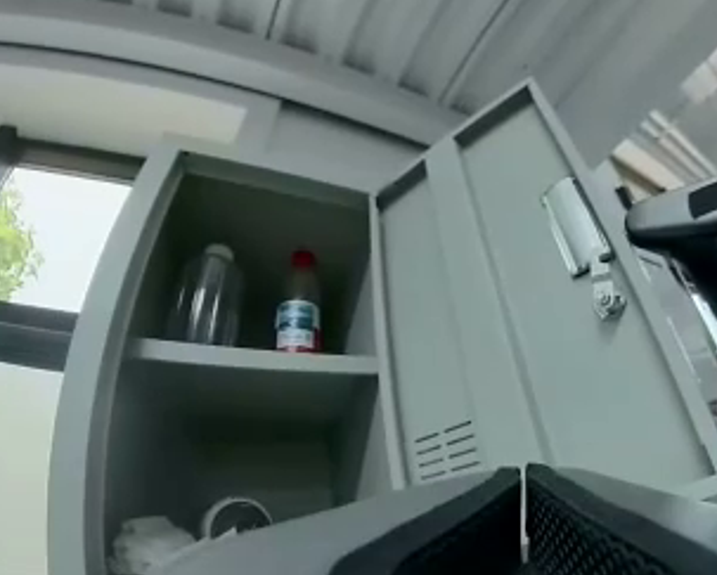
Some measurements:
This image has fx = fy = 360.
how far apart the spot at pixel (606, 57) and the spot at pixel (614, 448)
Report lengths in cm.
165.8 cm
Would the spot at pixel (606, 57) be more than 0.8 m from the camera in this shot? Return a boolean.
True
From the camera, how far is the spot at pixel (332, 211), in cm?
52.2 cm
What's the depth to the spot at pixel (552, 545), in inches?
2.9 in
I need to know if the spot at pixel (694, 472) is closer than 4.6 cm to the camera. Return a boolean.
False
